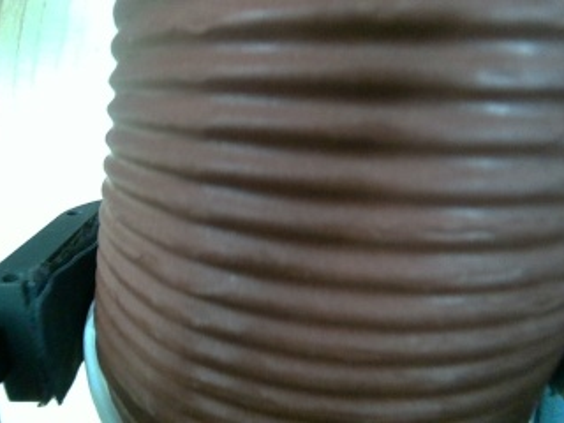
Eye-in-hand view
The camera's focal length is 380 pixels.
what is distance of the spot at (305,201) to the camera 0.044 m
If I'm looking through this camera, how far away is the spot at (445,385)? 0.050 m
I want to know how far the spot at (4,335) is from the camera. 0.056 m
